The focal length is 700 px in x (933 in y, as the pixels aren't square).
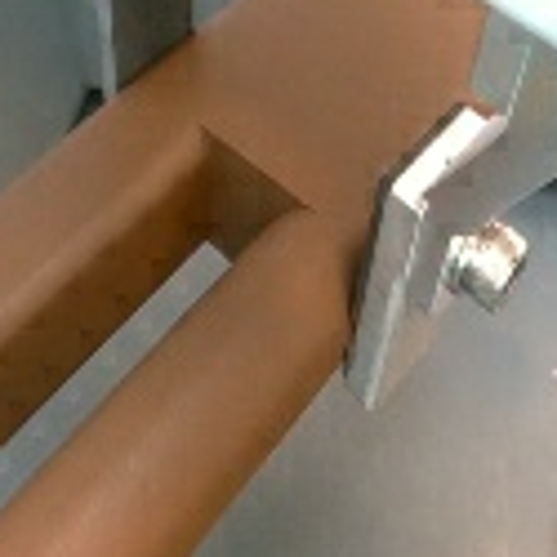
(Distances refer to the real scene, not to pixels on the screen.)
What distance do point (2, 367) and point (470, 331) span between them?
18.4 cm

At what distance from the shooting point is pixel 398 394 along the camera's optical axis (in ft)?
0.823

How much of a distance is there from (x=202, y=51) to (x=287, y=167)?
3.8 centimetres

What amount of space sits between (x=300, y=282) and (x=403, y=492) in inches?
4.49

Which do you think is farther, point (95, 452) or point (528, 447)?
point (528, 447)

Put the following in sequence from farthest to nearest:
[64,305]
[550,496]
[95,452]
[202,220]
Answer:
1. [550,496]
2. [202,220]
3. [64,305]
4. [95,452]

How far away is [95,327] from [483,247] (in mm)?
78

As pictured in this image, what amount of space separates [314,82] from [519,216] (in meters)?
0.159

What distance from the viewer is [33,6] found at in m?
0.302

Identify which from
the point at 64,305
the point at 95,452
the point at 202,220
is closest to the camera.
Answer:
the point at 95,452

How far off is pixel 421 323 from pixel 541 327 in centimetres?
14.7

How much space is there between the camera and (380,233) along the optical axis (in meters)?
0.125

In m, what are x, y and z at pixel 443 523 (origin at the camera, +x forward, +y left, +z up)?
(0.227, -0.053, -0.060)

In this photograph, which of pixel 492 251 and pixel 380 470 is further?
pixel 380 470

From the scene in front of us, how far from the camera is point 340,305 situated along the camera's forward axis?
141 mm

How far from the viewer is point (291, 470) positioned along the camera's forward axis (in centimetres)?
23.3

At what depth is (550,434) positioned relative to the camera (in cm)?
24.5

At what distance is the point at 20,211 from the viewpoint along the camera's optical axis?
0.464 ft

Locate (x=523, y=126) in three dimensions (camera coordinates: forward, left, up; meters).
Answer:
(0.115, -0.038, 0.017)

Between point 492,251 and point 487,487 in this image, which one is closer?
point 492,251

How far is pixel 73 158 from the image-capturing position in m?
0.150

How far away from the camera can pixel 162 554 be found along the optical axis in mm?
114

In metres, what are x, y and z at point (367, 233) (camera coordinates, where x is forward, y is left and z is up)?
(0.135, -0.017, 0.006)
